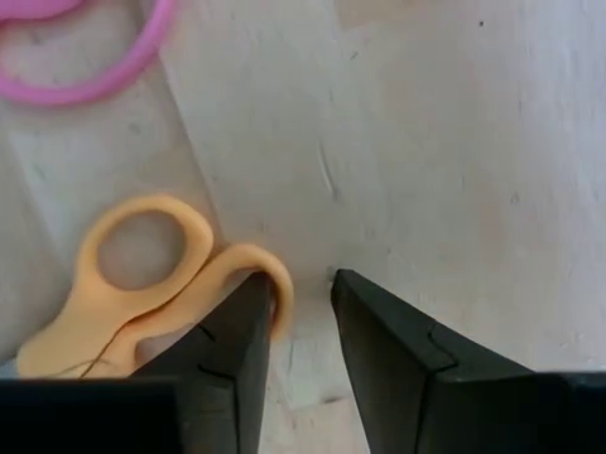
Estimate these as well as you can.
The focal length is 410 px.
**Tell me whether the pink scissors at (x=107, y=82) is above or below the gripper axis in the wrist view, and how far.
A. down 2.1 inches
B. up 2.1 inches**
B. up 2.1 inches

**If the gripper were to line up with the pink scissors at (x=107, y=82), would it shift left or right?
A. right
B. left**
B. left

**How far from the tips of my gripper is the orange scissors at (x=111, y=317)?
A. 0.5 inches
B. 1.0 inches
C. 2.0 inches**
C. 2.0 inches

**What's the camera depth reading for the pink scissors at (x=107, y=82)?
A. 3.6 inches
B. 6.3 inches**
A. 3.6 inches

